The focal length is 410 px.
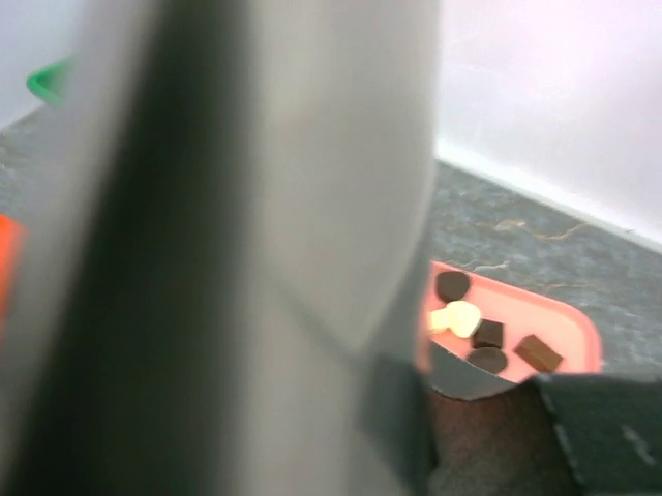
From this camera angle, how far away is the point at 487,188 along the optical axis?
0.479 metres

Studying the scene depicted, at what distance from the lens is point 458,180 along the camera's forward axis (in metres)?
0.486

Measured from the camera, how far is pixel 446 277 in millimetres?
387

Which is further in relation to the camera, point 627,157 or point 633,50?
point 627,157

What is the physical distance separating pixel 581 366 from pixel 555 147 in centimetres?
23.4

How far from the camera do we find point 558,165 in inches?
17.92

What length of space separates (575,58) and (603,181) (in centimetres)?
14.4

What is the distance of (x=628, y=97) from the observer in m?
0.369

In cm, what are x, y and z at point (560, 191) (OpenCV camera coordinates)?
(27.2, -6.8, 47.3)

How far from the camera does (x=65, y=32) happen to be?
0.595 metres

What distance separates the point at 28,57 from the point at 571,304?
0.759 m

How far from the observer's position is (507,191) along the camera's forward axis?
18.82 inches

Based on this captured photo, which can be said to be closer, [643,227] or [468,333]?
[468,333]

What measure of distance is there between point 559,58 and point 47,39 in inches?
26.21

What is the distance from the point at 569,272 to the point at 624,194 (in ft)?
0.371

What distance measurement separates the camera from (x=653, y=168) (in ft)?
1.321

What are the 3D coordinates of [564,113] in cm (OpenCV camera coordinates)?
(24.0, -13.9, 41.0)

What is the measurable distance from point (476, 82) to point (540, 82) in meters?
0.064

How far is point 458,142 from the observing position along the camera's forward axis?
19.77 inches

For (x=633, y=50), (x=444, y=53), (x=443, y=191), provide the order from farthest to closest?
1. (x=443, y=191)
2. (x=444, y=53)
3. (x=633, y=50)

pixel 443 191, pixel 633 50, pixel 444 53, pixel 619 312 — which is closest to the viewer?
pixel 633 50

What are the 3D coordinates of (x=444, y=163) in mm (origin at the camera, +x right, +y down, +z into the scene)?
(143, -106, 501)

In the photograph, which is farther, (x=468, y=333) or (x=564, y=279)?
(x=564, y=279)
